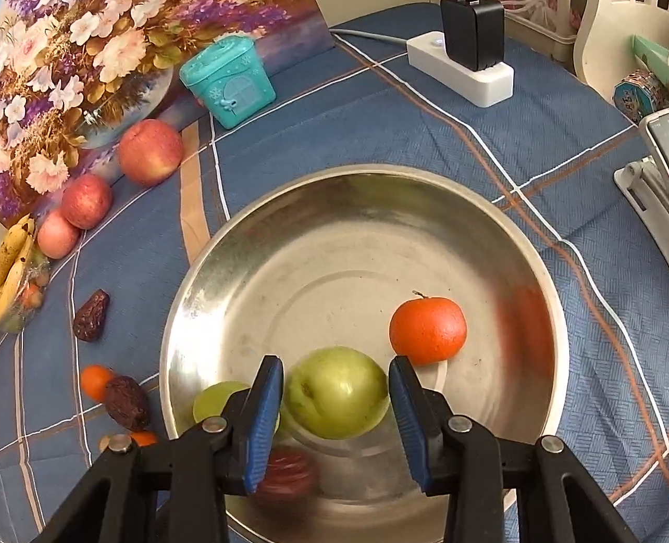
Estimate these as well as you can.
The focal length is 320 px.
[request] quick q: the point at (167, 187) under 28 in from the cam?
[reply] Yes
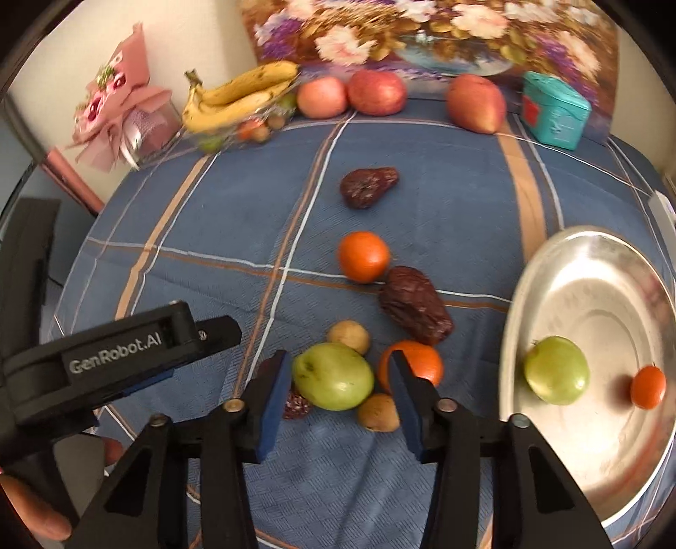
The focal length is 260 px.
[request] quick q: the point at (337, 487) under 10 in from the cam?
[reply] Yes
